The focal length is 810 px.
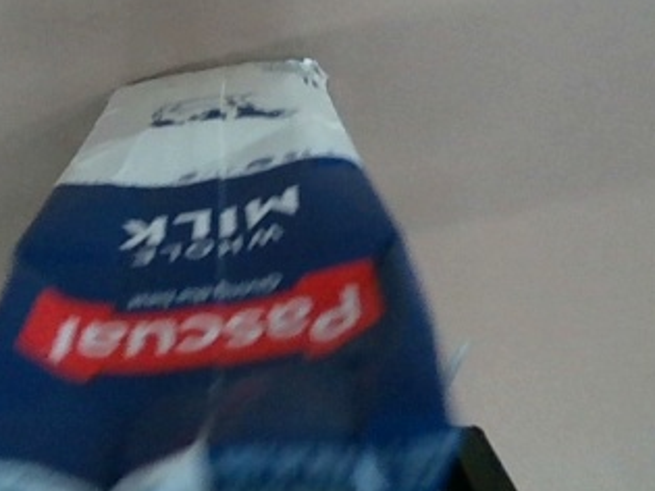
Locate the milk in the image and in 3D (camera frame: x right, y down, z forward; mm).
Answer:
(208, 354), at (-17, 15, 113)

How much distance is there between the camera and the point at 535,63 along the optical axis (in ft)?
0.919

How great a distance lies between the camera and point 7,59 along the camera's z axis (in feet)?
0.836

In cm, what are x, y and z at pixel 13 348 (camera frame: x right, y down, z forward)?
(-4.6, 1.5, 11.7)

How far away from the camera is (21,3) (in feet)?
0.811

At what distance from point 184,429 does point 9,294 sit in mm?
48

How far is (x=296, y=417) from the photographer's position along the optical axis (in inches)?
4.01

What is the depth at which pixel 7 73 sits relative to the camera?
10.12 inches

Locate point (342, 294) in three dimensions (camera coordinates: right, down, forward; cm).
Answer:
(0.2, 0.7, 12.3)

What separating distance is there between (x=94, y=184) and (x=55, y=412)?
0.077 metres

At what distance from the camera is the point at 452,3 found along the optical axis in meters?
0.266

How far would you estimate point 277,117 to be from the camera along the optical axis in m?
0.198

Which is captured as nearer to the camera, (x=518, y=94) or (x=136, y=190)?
(x=136, y=190)

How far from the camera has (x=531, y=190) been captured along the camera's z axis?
303mm

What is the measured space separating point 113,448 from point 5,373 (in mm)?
24

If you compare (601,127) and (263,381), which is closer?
(263,381)

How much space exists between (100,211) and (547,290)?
0.213 m

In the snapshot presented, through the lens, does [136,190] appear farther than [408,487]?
Yes
